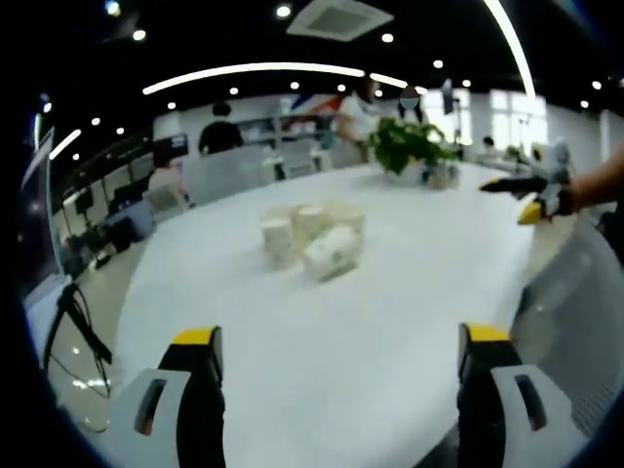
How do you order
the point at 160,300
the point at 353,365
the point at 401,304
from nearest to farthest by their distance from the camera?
the point at 353,365, the point at 401,304, the point at 160,300

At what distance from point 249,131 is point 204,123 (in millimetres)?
1182

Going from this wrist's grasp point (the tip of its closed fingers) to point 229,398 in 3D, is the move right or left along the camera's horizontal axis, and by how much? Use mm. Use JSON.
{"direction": "left", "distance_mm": 109}

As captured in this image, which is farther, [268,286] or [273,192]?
[273,192]

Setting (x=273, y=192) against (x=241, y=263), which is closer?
(x=241, y=263)

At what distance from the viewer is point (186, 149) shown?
221.4 centimetres

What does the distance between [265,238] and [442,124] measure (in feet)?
19.94

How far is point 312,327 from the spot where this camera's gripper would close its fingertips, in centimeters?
14.4

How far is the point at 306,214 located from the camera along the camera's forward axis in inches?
14.95

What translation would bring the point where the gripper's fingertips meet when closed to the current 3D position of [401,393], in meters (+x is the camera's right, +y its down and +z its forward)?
(0.071, 0.102, 0.032)

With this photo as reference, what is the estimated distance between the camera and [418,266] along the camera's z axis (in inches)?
13.49

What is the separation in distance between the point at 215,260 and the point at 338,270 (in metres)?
0.29

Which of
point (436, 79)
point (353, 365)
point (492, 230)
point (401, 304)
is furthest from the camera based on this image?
point (436, 79)

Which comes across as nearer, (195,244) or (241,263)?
(241,263)

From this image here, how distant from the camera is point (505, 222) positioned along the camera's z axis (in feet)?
1.50

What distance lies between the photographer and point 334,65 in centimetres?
351.1

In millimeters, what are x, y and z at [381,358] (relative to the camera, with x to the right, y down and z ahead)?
(55, 132, 199)

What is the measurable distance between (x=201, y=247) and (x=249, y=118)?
5.05 metres

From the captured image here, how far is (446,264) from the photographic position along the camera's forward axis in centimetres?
33.4

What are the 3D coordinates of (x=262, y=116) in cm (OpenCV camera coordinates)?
(-174.7, -308.9, 436.0)

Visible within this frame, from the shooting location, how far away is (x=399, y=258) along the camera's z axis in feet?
1.22

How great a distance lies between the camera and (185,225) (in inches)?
27.15

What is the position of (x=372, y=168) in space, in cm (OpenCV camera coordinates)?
(27.6, -48.1, 133.3)

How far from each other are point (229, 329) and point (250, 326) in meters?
0.03

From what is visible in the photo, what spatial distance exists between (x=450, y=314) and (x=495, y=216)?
46.3cm

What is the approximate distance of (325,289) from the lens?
0.32m

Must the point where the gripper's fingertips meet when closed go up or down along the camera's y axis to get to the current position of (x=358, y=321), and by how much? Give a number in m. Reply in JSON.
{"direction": "down", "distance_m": 0.055}
